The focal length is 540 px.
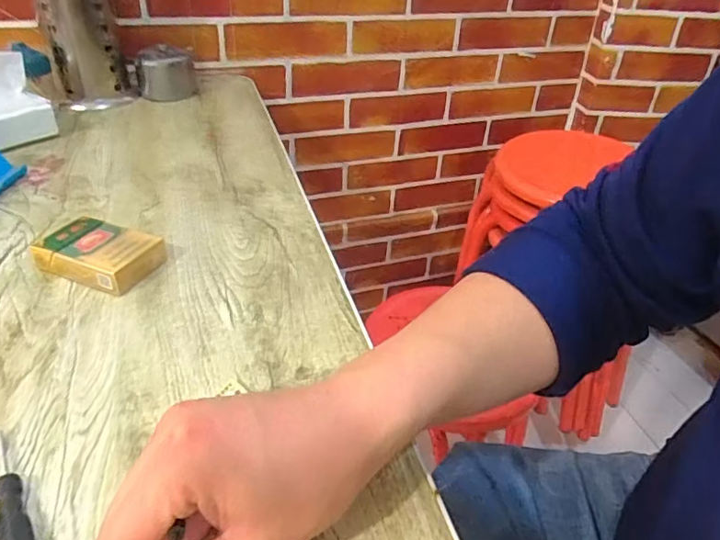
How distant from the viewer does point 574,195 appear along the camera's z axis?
379 millimetres

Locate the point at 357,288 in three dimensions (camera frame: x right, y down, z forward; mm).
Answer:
(-4, 41, 1308)

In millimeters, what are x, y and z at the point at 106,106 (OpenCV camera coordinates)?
(-358, -235, 769)

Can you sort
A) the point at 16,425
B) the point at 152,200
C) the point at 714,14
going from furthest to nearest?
the point at 714,14
the point at 152,200
the point at 16,425

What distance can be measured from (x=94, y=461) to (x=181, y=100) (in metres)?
0.599

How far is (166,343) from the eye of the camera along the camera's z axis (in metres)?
0.401

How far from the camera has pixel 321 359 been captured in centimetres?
38.9

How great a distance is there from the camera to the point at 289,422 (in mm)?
256

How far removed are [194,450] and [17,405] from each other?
189mm

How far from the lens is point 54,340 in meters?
0.401

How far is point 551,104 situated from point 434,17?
1.239 feet

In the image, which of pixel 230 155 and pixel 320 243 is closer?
pixel 320 243

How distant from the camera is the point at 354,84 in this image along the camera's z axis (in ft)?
3.276

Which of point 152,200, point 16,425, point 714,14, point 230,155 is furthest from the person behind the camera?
point 714,14

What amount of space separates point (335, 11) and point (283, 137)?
25.1 centimetres

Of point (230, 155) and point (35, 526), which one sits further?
point (230, 155)

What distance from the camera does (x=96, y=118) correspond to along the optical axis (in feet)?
2.430

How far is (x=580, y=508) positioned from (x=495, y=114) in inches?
36.31

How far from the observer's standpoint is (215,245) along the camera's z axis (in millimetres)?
499

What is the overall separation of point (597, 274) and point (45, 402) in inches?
14.07

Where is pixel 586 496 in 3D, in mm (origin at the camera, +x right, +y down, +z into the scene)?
(176, 174, 426)

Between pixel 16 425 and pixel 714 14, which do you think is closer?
pixel 16 425

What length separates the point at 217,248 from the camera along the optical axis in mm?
496
